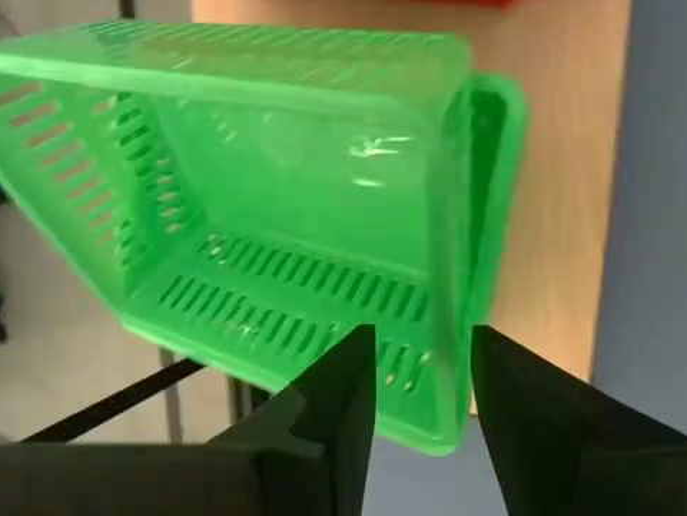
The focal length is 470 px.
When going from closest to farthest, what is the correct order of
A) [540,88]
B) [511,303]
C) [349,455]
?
1. [349,455]
2. [540,88]
3. [511,303]

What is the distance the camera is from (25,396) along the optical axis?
222.3 centimetres

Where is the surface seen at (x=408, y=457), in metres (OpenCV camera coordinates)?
(0.039, 0.119, 0.271)

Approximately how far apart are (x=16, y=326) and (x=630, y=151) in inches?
98.02

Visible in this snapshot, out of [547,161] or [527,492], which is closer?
[527,492]

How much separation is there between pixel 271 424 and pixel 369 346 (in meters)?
0.032

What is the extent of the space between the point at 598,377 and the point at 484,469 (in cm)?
8.4

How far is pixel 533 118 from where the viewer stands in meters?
0.162

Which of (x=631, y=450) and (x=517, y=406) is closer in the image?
(x=631, y=450)

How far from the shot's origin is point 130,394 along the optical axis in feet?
0.742

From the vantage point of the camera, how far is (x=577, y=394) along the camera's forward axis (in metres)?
0.065

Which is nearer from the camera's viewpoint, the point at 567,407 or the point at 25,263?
the point at 567,407

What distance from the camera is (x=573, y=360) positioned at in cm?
17.3

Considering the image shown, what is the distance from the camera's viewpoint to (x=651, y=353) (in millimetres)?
195

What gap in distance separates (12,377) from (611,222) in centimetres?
266.7

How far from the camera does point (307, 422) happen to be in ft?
0.205

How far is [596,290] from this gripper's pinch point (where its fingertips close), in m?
0.092

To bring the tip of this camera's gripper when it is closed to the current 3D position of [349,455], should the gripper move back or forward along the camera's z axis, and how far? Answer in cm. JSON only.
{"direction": "back", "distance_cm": 3.7}

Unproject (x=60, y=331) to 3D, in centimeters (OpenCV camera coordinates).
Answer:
(-112.3, 29.6, 196.0)

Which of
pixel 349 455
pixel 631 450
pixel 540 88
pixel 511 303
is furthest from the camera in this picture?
pixel 511 303

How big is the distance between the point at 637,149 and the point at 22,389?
2646 millimetres

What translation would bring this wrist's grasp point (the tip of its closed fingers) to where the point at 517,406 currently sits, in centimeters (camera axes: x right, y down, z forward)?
(1.0, 0.7, -2.7)

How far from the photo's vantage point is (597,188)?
6.15 inches

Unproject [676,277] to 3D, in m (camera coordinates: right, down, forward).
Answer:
(0.143, 0.008, 0.184)

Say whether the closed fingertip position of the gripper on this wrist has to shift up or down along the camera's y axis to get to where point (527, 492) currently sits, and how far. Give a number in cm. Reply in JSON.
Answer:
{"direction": "down", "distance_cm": 2.2}

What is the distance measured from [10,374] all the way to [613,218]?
8.773 ft

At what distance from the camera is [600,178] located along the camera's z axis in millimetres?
155
